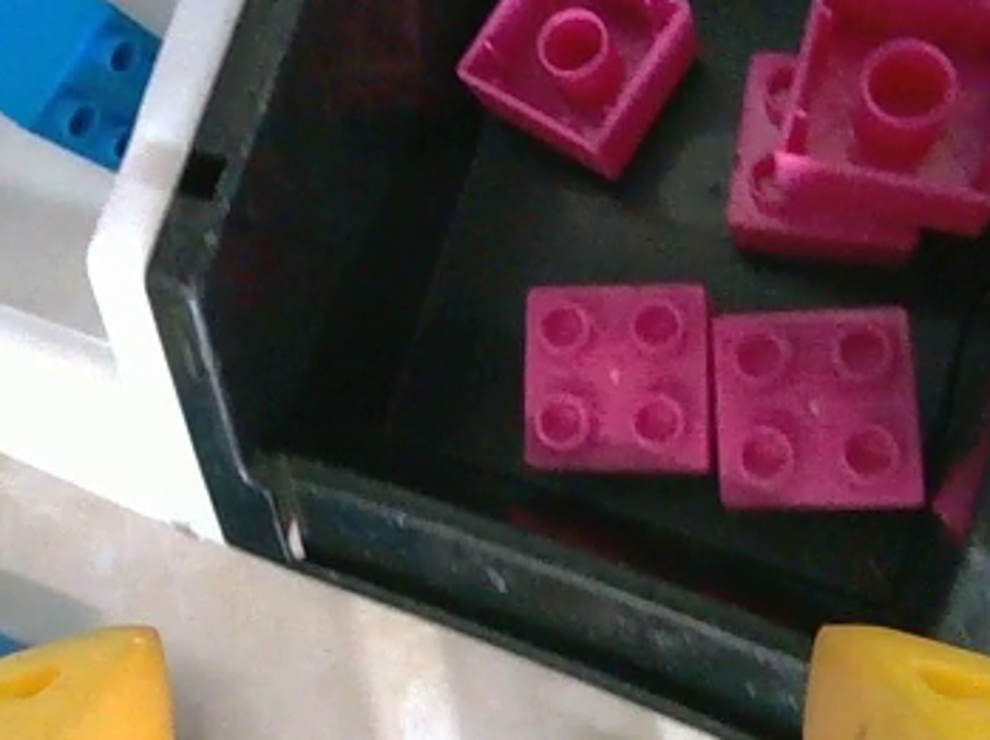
Toward the magenta brick at pixel (x=818, y=429), how far does the blue lego at pixel (x=32, y=41) need to go in each camera direction: left/right, up/down, forward/back? [centimeters]
right by 14.8, down by 7.3, back by 5.3
To land on the magenta brick at pixel (x=818, y=429), should the pink lego at pixel (x=585, y=46) move up or down on screen?
down
Which way — right or left — should the gripper move to back off from the pink lego at pixel (x=585, y=46)?
left
If the camera-carrying gripper advances 30 centimetres, do the fingertips travel past the point even with the pink lego at pixel (x=585, y=46)?
Yes.
